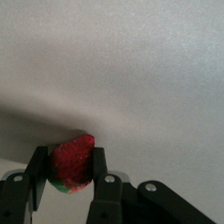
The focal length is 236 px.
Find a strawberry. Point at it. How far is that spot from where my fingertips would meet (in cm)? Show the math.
Where the fingertips would meet: pixel (69, 169), depth ~ 16.4 cm
Strawberry: pixel (70, 165), depth ~ 14.2 cm
Forward = object depth - fingertip depth = 14.2 - 16.4 = -2.2 cm
Right of the fingertips ~ 0.2 cm
Down from the fingertips ~ -1.1 cm
Total distance = sqrt(forward**2 + right**2 + down**2) = sqrt((-2.2)**2 + 0.2**2 + (-1.1)**2) = 2.5 cm
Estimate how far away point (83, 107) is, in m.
0.156
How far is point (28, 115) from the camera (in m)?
0.153
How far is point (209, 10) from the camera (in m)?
0.145
